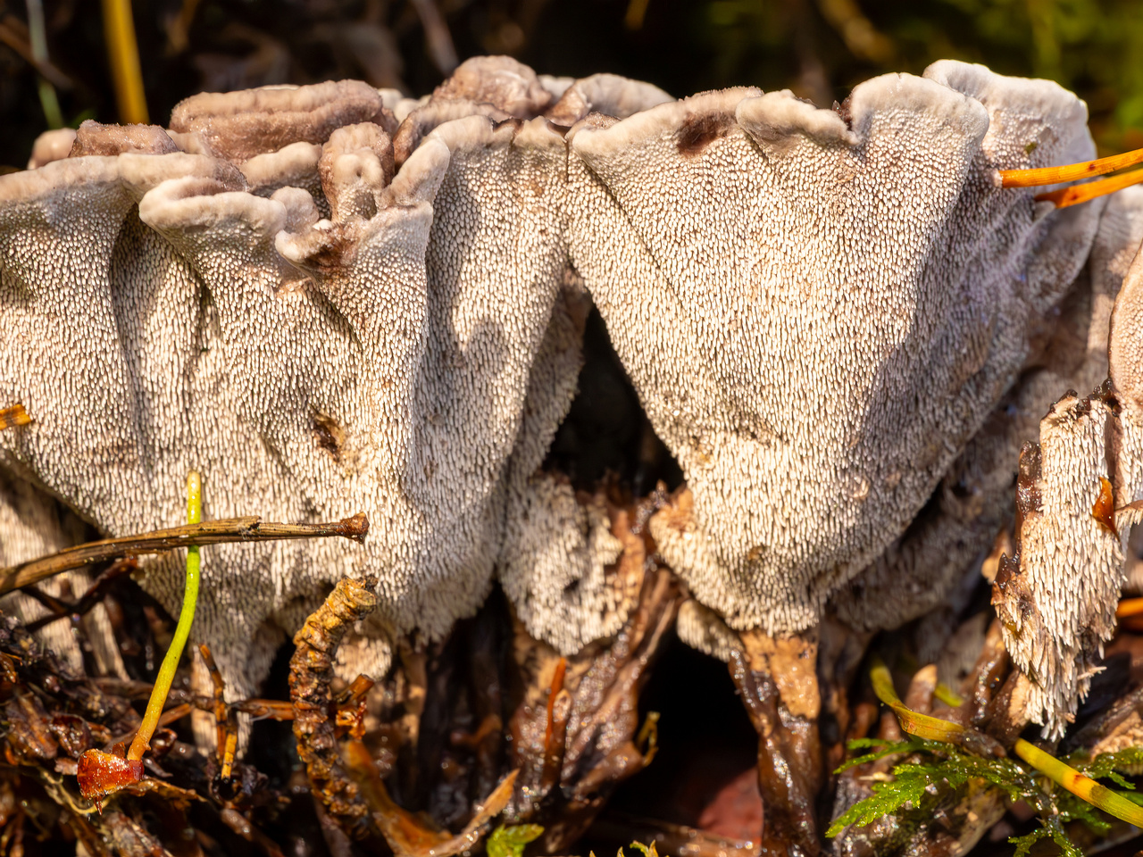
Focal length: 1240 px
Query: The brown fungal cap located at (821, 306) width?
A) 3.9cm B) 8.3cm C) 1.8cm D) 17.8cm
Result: A
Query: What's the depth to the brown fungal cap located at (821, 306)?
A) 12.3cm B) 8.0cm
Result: B
